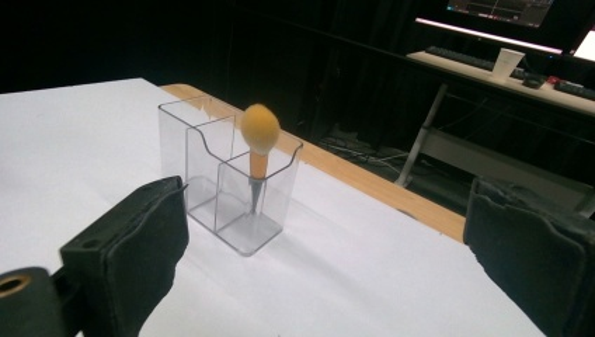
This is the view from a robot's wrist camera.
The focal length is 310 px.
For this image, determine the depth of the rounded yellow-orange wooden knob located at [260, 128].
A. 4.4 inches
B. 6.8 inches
B.
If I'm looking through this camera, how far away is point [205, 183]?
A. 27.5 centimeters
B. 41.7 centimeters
A.
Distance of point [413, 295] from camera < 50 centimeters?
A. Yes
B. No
A.
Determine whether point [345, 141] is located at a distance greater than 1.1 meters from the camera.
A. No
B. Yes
B.
